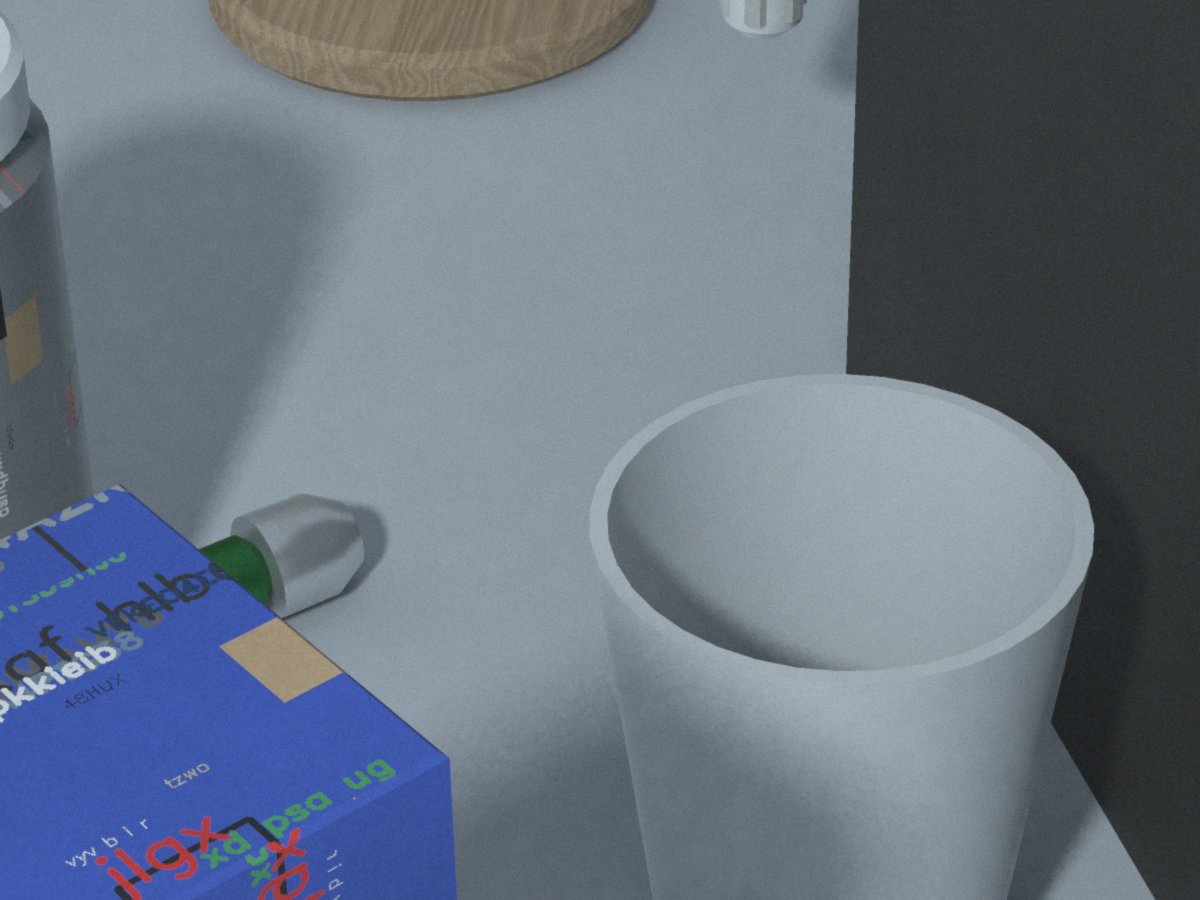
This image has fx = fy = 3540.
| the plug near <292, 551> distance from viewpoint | 28.2 inches. |
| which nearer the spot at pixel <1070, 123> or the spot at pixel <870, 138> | The spot at pixel <1070, 123>. |
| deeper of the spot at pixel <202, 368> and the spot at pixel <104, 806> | The spot at pixel <202, 368>. |
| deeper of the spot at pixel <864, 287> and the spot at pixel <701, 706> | The spot at pixel <864, 287>. |
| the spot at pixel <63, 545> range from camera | 15.1 inches. |
